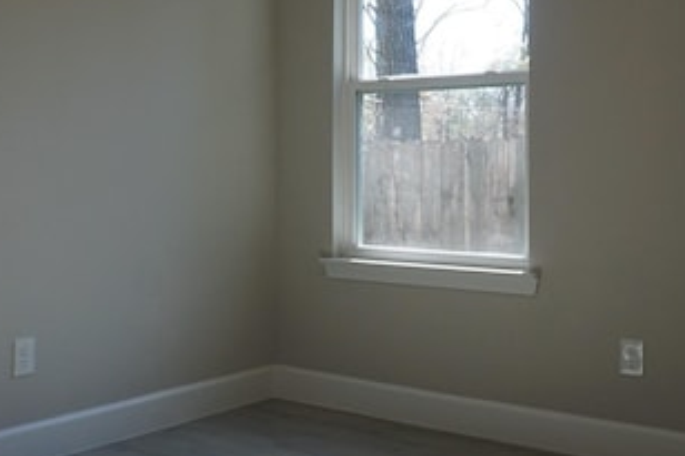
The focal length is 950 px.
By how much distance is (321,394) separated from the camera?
437cm

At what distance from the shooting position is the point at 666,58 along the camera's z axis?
136 inches

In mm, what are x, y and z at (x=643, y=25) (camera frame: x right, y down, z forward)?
(1092, -738, 3486)

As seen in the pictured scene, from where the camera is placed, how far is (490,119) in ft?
12.8

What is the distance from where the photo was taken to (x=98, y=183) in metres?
3.60

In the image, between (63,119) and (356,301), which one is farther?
(356,301)

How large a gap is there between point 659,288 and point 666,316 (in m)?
0.10

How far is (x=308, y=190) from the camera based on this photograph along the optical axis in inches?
173

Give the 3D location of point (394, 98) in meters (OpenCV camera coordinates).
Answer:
(0.23, -0.57, 4.19)

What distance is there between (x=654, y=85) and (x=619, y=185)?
38 cm

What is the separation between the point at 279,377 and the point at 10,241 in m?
1.63

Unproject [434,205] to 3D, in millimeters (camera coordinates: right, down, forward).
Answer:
(388, -98, 4076)

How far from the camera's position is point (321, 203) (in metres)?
4.35

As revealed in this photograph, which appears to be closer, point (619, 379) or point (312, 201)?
point (619, 379)

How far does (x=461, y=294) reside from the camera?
13.0 feet

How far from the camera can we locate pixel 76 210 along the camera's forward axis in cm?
352

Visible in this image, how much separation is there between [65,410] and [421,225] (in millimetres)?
1633

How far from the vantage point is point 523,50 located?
3.81 metres

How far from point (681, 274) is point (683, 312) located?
0.13m

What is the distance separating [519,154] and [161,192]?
145 cm
